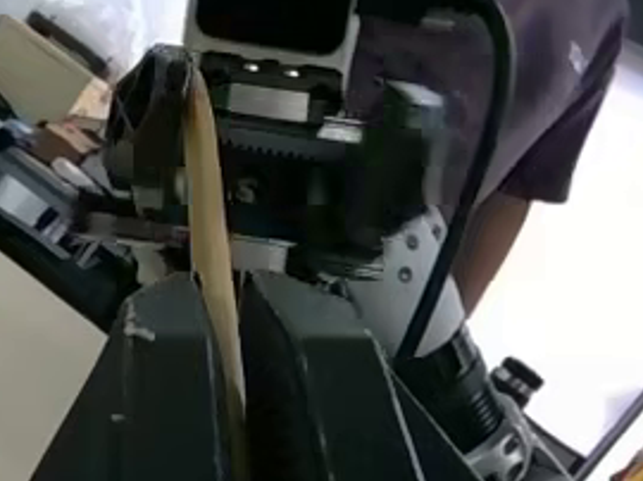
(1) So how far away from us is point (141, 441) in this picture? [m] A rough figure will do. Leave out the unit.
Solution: 0.06
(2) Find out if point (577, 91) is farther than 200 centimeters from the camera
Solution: No.
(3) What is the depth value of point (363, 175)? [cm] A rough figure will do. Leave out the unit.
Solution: 23
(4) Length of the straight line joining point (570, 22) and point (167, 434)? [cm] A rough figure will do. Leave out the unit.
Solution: 102
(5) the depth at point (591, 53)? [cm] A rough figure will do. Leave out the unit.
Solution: 104
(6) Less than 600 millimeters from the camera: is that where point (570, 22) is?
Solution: No.
